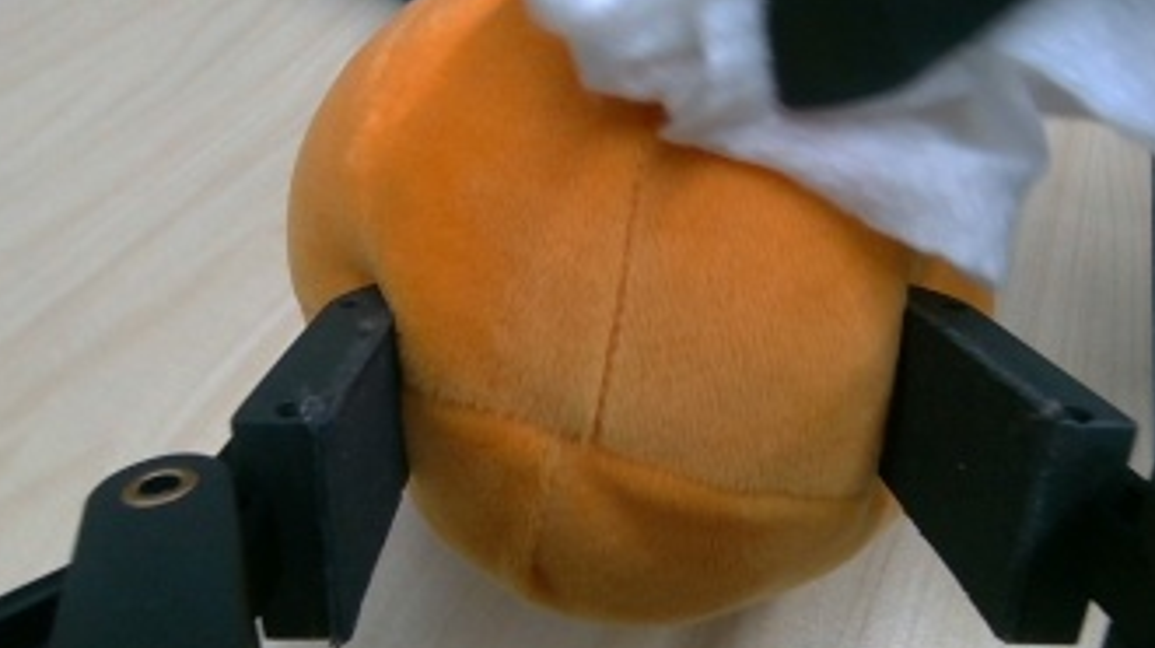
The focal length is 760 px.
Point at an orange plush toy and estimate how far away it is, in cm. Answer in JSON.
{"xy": [649, 306], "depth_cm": 7.7}
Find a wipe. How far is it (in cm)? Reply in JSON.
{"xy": [1128, 47], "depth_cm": 7.8}
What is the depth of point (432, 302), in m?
0.084
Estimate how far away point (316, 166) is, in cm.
9.5
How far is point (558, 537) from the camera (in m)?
0.083
